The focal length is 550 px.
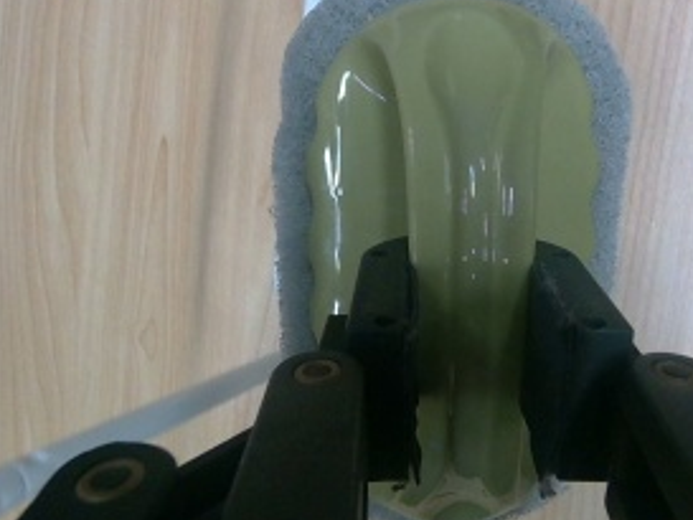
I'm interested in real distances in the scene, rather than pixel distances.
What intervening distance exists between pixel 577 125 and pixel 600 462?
64mm

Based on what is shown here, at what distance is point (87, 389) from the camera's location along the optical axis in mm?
316

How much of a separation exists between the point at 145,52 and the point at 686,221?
259mm

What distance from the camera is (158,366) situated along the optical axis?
29.7cm

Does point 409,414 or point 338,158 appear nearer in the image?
point 409,414

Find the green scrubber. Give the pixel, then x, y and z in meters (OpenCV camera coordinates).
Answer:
[453,156], at (0.018, -0.017, 0.091)

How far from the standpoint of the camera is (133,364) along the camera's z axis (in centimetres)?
30.3

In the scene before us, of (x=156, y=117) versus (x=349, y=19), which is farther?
(x=156, y=117)

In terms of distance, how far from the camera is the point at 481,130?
0.090 metres

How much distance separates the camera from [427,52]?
0.300 ft

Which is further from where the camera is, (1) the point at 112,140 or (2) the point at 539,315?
(1) the point at 112,140

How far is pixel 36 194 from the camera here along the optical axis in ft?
1.041

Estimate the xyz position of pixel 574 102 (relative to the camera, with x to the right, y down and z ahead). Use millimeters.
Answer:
(45, -31, 104)

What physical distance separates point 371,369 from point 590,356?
1.20 inches

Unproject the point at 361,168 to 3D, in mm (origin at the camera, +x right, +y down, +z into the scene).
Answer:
(3, -18, 108)

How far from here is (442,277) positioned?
92 millimetres

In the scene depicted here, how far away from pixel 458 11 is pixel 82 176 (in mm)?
264

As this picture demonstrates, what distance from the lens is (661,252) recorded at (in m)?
0.202
